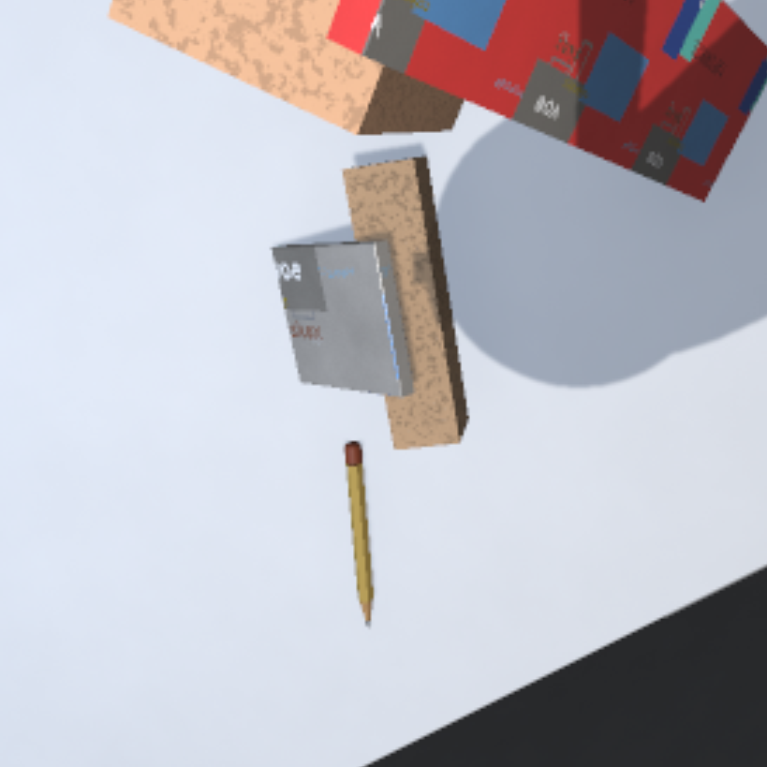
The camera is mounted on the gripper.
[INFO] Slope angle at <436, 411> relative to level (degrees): 1°
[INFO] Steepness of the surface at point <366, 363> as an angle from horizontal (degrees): 40°
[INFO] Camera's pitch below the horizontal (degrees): 70°
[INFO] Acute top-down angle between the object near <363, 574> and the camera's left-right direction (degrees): 86°
